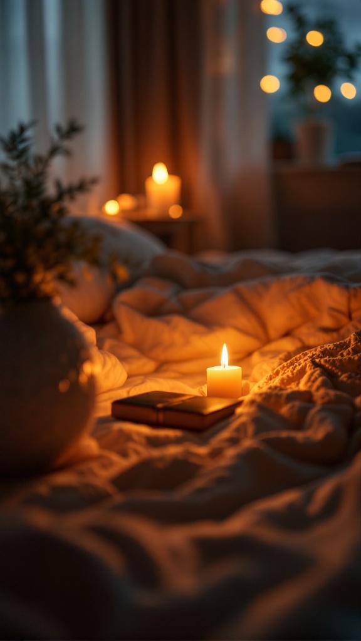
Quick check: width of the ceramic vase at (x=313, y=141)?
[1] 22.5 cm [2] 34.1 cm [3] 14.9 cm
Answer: 3
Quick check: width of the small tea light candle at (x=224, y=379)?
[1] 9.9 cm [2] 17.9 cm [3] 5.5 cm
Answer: 3
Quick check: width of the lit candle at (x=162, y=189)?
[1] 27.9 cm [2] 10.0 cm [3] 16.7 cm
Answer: 2
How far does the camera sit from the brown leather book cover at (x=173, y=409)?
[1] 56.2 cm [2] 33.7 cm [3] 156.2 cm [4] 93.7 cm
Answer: 3
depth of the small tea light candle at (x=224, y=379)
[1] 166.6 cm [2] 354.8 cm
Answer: 1
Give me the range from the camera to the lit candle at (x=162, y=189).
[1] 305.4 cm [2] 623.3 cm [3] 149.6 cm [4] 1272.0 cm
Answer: 1
